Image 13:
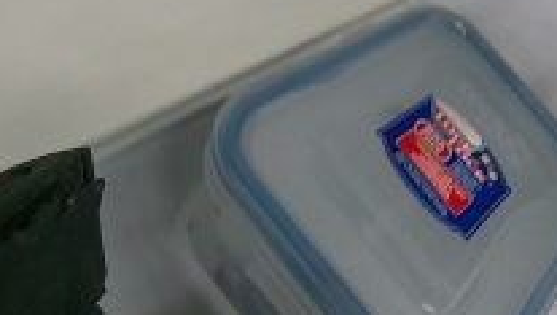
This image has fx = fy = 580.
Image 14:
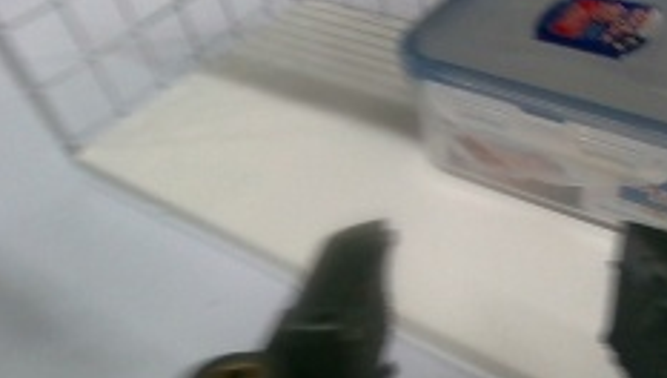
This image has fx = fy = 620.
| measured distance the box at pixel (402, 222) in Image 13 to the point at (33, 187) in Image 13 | 3.5 in |
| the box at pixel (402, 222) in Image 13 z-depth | 5.5 in |
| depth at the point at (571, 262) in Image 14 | 7.7 in |
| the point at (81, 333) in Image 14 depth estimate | 9.3 in |
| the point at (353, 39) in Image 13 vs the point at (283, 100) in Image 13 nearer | the point at (283, 100) in Image 13 |
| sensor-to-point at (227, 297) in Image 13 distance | 6.4 in |
